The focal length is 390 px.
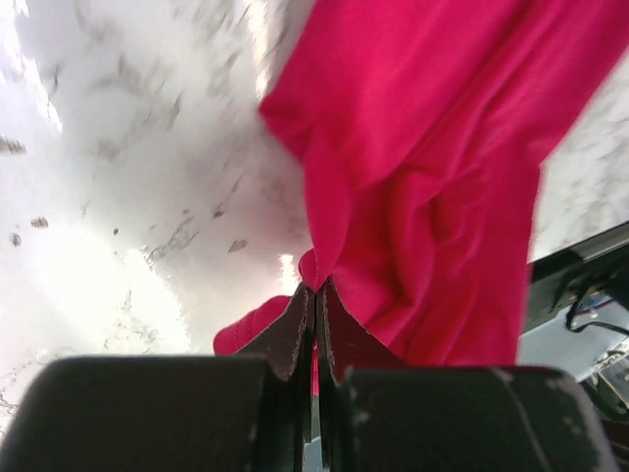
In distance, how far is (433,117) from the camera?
190mm

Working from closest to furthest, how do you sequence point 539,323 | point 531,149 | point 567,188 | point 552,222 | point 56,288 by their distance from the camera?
point 56,288 < point 531,149 < point 567,188 < point 552,222 < point 539,323

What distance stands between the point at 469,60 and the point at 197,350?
0.737 ft

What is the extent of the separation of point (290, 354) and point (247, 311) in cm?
17.0

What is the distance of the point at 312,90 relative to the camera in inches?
6.14

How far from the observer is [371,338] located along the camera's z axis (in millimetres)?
89

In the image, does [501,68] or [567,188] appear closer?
[501,68]

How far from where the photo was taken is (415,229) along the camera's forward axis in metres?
0.207

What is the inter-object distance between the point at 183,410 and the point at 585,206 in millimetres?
415

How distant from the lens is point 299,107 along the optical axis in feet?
0.526

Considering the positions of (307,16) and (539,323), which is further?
(539,323)

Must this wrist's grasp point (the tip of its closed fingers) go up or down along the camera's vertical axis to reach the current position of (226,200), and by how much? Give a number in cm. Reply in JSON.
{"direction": "up", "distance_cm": 3.6}

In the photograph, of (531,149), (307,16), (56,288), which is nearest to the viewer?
(307,16)

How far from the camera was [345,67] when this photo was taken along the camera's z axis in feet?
0.498

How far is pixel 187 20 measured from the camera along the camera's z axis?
0.131m

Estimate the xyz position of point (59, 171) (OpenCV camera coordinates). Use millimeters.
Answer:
(-98, -25, 144)

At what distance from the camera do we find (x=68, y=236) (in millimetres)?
161

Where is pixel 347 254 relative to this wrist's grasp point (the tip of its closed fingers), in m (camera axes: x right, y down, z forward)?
(0.015, -0.010, 0.044)

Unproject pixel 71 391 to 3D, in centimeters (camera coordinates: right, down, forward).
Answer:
(-2.1, 1.3, 3.2)

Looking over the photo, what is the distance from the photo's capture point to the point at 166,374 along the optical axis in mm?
33

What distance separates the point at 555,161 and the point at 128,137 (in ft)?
0.938

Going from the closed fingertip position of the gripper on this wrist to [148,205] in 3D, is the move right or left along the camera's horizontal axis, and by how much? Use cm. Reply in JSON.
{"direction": "left", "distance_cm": 7.3}

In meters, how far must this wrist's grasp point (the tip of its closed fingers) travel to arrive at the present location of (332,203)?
0.039

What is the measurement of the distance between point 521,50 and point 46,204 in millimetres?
220

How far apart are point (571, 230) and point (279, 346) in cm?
38.8

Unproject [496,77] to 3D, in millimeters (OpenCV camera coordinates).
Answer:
(86, -78, 186)

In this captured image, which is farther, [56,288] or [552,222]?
[552,222]
